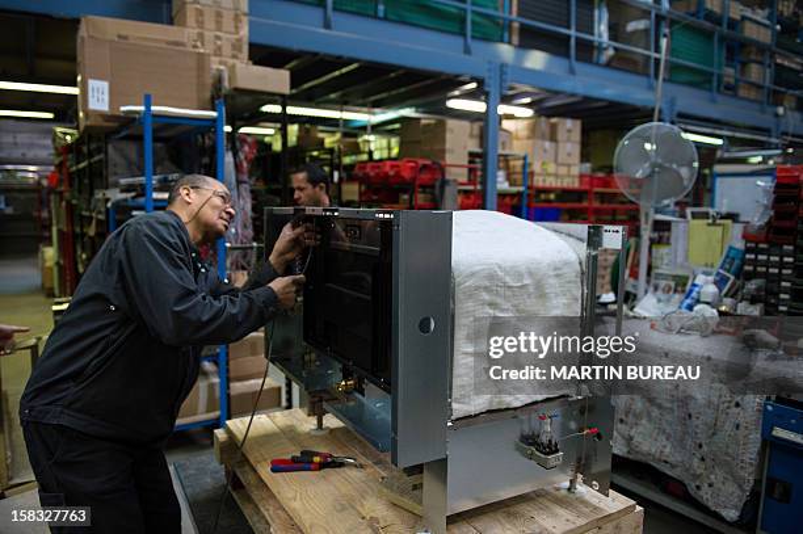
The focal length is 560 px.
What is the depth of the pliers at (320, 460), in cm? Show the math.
Edge pixels: (270, 463), (356, 459)
True span across the line of sight ≈ 25.0 cm
Apparent span = sqrt((356 - 270)^2 + (463 - 459)^2) = 86 px
Depth = focal length * true span / apparent span = 560 * 25.0 / 86 = 162.8 cm
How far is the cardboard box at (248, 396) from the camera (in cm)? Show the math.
Edge pixels: (228, 401), (281, 393)
True span across the line of sight ≈ 34.6 cm
Apparent span = sqrt((281 - 228)^2 + (401 - 393)^2) = 54 px
Depth = focal length * true span / apparent span = 560 * 34.6 / 54 = 358.8 cm
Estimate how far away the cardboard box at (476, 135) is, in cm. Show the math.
Edge pixels: (476, 121), (475, 150)
True span across the line of sight ≈ 34.9 cm
Apparent span = sqrt((476 - 475)^2 + (150 - 121)^2) = 29 px
Depth = focal length * true span / apparent span = 560 * 34.9 / 29 = 673.9 cm
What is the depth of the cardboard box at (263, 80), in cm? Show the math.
Edge pixels: (228, 74), (290, 83)
True span across the line of sight ≈ 37.2 cm
Apparent span = sqrt((290 - 228)^2 + (83 - 74)^2) = 63 px
Depth = focal length * true span / apparent span = 560 * 37.2 / 63 = 330.7 cm
